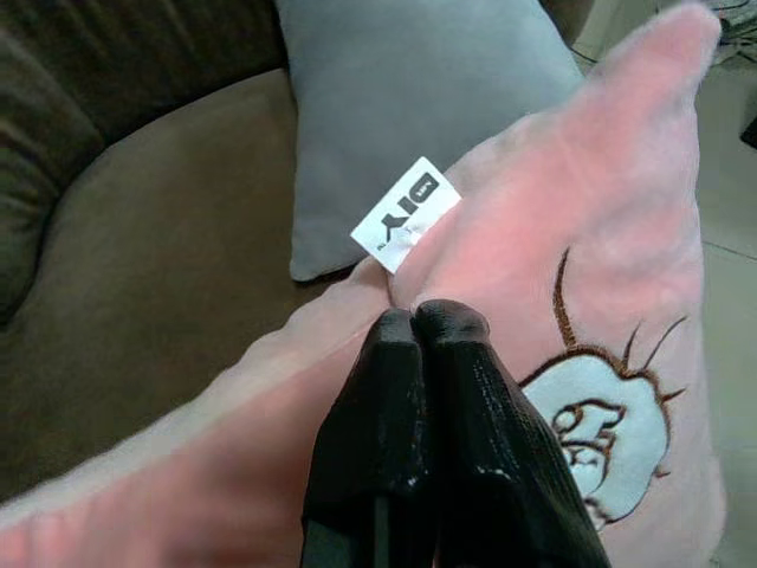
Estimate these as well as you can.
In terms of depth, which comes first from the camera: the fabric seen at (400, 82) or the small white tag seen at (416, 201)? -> small white tag
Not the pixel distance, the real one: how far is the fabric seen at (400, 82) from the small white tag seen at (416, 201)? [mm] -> 207
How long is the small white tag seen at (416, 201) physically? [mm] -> 33
